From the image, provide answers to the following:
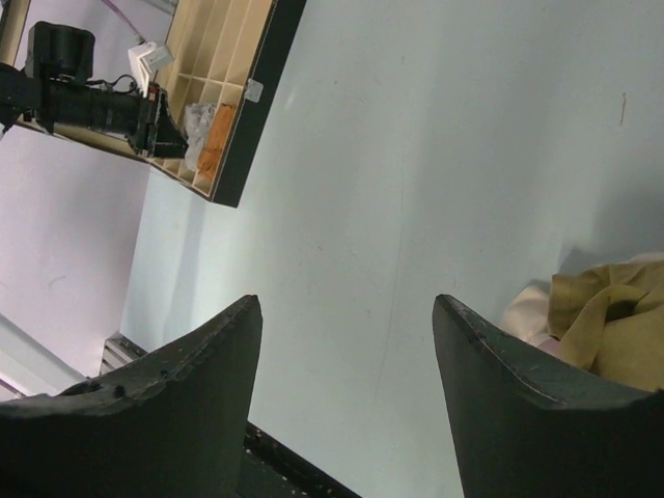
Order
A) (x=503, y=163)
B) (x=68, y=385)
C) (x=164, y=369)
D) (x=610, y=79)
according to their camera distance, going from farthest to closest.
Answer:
(x=68, y=385)
(x=503, y=163)
(x=610, y=79)
(x=164, y=369)

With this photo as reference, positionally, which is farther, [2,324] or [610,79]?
[2,324]

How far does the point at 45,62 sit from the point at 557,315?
0.629m

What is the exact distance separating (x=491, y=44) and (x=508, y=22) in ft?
0.077

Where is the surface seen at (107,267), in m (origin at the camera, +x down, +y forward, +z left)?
(0.038, 0.958, 0.474)

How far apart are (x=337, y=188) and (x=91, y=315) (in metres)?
0.691

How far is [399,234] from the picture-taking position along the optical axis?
46.5 cm

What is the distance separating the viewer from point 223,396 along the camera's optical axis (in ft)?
0.333

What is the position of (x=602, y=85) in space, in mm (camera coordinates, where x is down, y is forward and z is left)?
(-130, 344, -215)

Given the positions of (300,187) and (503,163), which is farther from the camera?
(300,187)

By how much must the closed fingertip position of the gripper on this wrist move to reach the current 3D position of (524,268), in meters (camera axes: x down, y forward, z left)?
(-0.002, 0.218, -0.156)

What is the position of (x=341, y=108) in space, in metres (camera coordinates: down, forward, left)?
(-0.174, 0.554, -0.013)

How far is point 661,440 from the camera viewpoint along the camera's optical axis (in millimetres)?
44

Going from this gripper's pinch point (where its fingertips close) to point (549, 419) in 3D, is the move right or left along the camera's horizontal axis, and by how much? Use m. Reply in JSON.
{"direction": "right", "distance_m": 0.025}

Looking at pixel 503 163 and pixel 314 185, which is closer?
pixel 503 163

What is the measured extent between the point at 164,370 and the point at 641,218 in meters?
0.346

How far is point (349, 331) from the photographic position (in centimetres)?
49.6

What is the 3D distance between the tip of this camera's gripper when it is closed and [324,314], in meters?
0.381

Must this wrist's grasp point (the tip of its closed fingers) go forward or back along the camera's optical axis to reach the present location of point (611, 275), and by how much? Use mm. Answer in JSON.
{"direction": "forward", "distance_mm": 159}

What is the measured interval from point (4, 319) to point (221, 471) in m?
0.597

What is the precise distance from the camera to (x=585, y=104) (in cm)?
35.1

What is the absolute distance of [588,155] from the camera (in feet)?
1.128

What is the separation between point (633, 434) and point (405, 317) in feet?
1.327

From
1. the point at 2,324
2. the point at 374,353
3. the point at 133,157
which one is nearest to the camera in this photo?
the point at 374,353

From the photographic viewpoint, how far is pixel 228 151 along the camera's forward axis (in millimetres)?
646

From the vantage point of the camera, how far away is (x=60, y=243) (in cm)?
89.0

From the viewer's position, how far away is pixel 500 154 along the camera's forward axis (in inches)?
15.63
